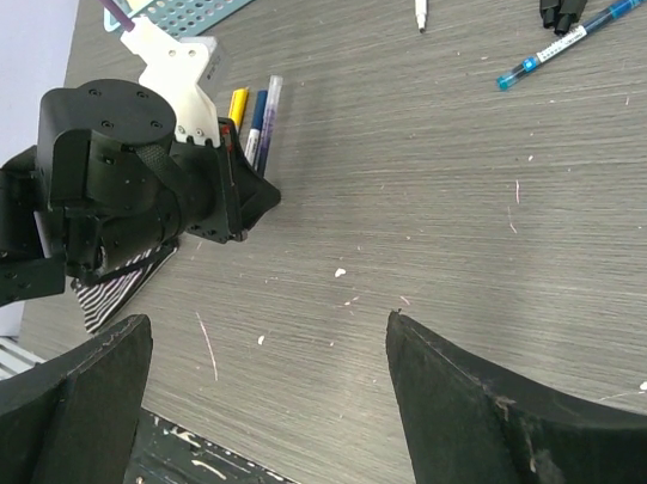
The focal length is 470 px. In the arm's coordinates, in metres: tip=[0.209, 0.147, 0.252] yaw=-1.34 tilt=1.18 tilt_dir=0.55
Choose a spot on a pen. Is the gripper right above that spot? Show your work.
Pen: pixel (621, 7)
Going straight down, the gripper lands at: (473, 343)
Gap right in the image ≈ 0.113 m
Gap up in the image ≈ 0.212 m
Image right, in the arm's axes = (cos(yaw), sin(yaw)) = (cos(-1.34), sin(-1.34)) = (0.229, -0.973)
Image up, in the arm's axes = (-sin(yaw), cos(yaw)) = (0.973, 0.229)
Move = gap right × image right + gap up × image up = 0.113 × (0.229, -0.973) + 0.212 × (0.973, 0.229) = (0.232, -0.061) m
New position = tip + move = (0.209, 0.147) + (0.232, -0.061) = (0.441, 0.086) m
Distance to move = √(0.232² + (-0.061)²) = 0.240 m
Lined up (within 0.02 m)? 0.240 ≥ 0.02, so no
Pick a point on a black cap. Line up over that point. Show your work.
Black cap: pixel (571, 1)
Going straight down, the gripper lands at: (473, 343)
Gap right in the image ≈ 0.088 m
Gap up in the image ≈ 0.226 m
Image right, in the arm's axes = (cos(yaw), sin(yaw)) = (cos(-1.34), sin(-1.34)) = (0.229, -0.973)
Image up, in the arm's axes = (-sin(yaw), cos(yaw)) = (0.973, 0.229)
Move = gap right × image right + gap up × image up = 0.088 × (0.229, -0.973) + 0.226 × (0.973, 0.229) = (0.240, -0.034) m
New position = tip + move = (0.209, 0.147) + (0.240, -0.034) = (0.449, 0.113) m
Distance to move = √(0.240² + (-0.034)²) = 0.242 m
Lined up to begin with (within 0.02 m)? 0.242 ≥ 0.02, so no
